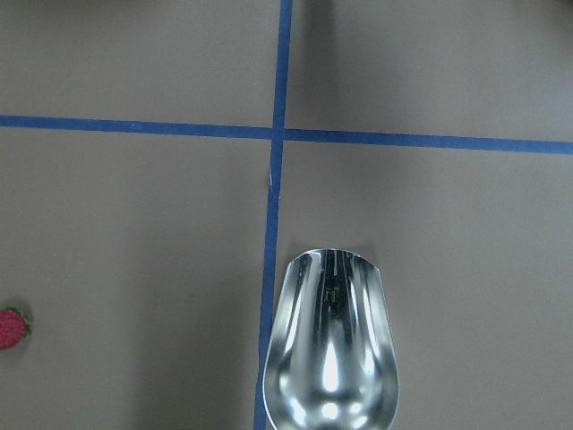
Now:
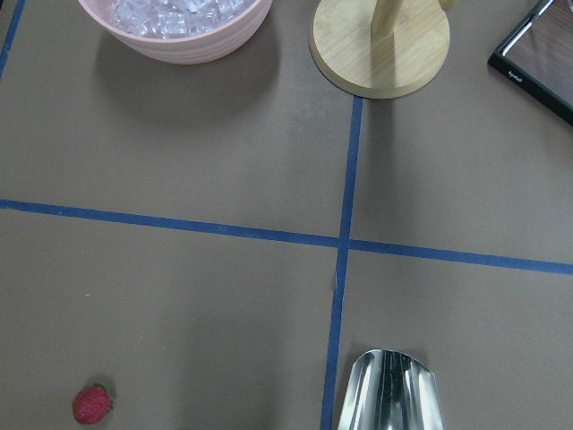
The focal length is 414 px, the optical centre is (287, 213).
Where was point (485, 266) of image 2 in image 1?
[440, 149]
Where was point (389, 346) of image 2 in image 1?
[332, 244]
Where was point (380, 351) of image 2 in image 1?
[319, 251]
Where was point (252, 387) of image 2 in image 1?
[182, 298]
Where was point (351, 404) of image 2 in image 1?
[287, 309]
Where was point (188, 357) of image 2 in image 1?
[109, 272]
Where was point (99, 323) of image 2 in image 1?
[6, 242]
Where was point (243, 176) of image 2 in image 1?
[157, 63]
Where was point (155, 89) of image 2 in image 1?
out of view
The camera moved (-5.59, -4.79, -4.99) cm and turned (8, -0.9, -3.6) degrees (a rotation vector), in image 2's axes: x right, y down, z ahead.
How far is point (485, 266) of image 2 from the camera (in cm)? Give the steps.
Same point in image 1: (440, 149)
Lens distortion: small
With the camera's turn undone = (440, 149) rotated by (-8, 0.9, 3.6) degrees = (448, 217)
Disparity in y = 217 - 266 = -49 px
Pixels from centre = 217 - 213 = 4 px
Depth = (focal length * move down - pixels from centre * move ahead) / disparity = (414 * (-4.79) - 4 * (-4.99)) / (-49) = (-1983.06 - (-19.96)) / (-49) = -1963.1 / (-49) = 40.1 cm
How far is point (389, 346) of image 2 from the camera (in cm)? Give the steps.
Same point in image 1: (332, 244)
Lens distortion: small
With the camera's turn undone = (332, 244) rotated by (-8, 0.9, 3.6) degrees = (336, 306)
Disparity in x = 336 - 389 = -53 px
Pixels from centre = 336 - 287 = 49 px
Depth = (focal length * move right - pixels from centre * move ahead) / disparity = (414 * (-5.59) - 49 * (-4.99)) / (-53) = (-2314.26 - (-244.51)) / (-53) = -2069.75 / (-53) = 39.1 cm
